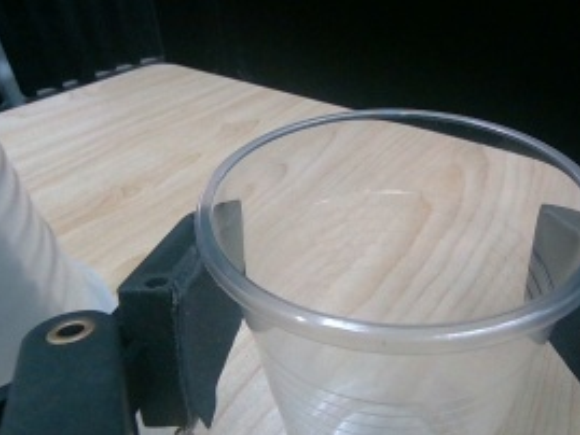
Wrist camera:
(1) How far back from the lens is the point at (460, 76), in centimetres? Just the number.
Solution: 71.2
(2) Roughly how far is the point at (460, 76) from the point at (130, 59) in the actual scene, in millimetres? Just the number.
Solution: 1997
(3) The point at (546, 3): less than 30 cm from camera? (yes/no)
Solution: No.
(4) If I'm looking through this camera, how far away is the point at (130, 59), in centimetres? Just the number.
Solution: 234.3
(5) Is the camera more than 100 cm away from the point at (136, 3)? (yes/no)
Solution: Yes.
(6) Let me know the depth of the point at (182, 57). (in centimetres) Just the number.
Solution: 146.0
